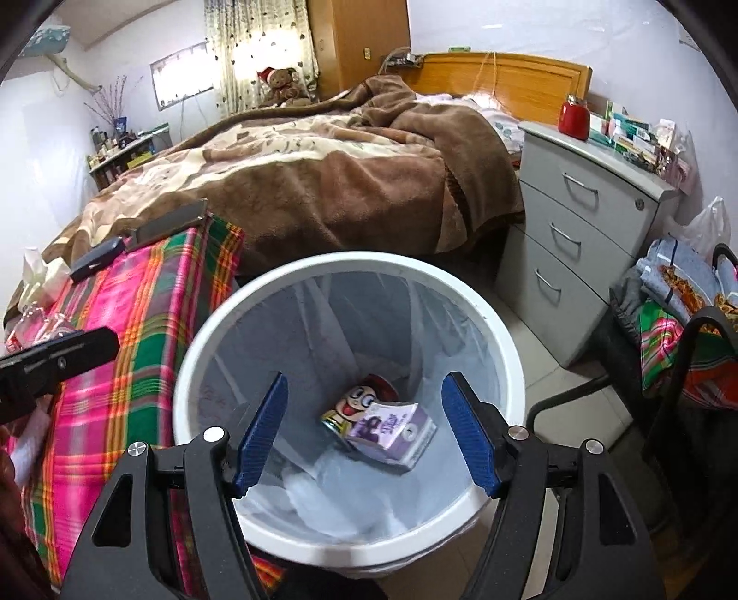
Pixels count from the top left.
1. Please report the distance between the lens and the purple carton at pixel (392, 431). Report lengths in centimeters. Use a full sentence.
The distance between the lens and the purple carton at pixel (392, 431) is 22.2 centimeters.
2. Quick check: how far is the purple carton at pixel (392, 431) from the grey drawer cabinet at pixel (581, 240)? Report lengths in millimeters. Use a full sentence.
The actual distance between the purple carton at pixel (392, 431) and the grey drawer cabinet at pixel (581, 240) is close to 605 millimeters.
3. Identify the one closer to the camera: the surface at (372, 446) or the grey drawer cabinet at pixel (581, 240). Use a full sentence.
Comparing how far the surface at (372, 446) and the grey drawer cabinet at pixel (581, 240) are from the camera, the nearer is the surface at (372, 446).
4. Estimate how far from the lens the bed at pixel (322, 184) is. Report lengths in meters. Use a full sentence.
Along the camera's viewing axis, the bed at pixel (322, 184) is 0.586 meters out.
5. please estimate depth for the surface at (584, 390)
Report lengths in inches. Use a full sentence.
The surface at (584, 390) has a depth from the camera of 14.5 inches.
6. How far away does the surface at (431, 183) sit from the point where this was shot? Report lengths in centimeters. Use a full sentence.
The depth of the surface at (431, 183) is 60.4 centimeters.
